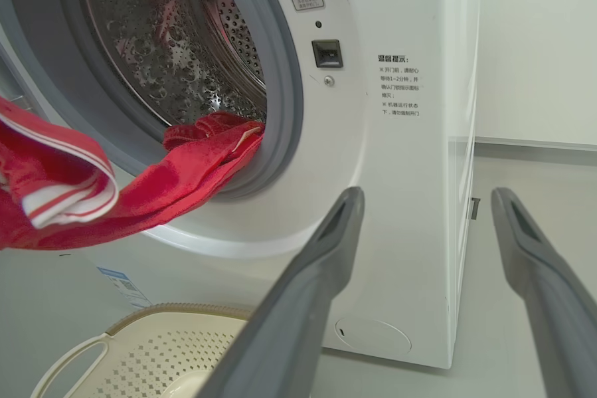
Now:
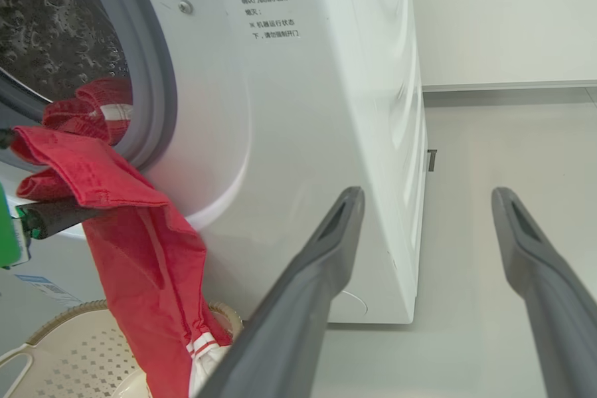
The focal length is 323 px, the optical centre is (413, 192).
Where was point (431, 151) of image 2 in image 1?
[475, 200]
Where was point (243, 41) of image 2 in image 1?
[372, 114]
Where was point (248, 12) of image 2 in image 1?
[383, 94]
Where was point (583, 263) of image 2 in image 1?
out of view
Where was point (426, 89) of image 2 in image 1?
[477, 140]
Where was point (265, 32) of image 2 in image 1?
[392, 110]
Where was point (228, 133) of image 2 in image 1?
[332, 178]
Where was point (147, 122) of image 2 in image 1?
[269, 158]
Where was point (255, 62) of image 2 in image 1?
[377, 130]
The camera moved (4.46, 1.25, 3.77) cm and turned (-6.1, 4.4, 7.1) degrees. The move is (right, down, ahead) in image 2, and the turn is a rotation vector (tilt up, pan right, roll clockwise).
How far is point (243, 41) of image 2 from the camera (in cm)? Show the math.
Same point in image 1: (372, 114)
Lens distortion: small
With the camera's turn undone = (372, 114) rotated by (6.1, -4.4, -7.1) degrees = (333, 83)
Shift in x = 333 − 243 = 90 px
Pixels from centre = 333 − 413 = -80 px
Depth = (focal length × move right − pixels from centre × move ahead) ÷ shift = (323 × 4.46 − (-80) × 3.77) ÷ 90 = (1440.58 − (-301.6)) ÷ 90 = 1742.18 ÷ 90 = 19.4 cm
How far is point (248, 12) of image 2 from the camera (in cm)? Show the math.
Same point in image 1: (383, 94)
Lens distortion: small
With the camera's turn undone = (383, 94) rotated by (6.1, -4.4, -7.1) degrees = (341, 60)
Shift in x = 341 − 248 = 93 px
Pixels from centre = 341 − 413 = -72 px
Depth = (focal length × move right − pixels from centre × move ahead) ÷ shift = (323 × 4.46 − (-72) × 3.77) ÷ 93 = (1440.58 − (-271.44)) ÷ 93 = 1712.02 ÷ 93 = 18.4 cm
